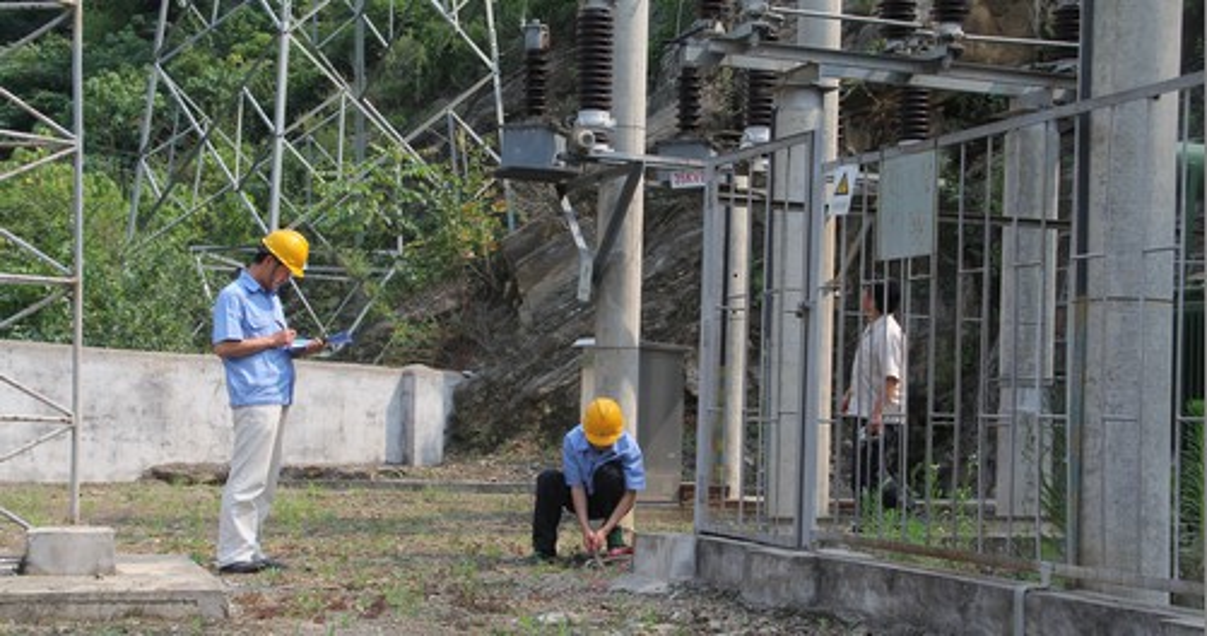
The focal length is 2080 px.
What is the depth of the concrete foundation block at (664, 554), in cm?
1174.2
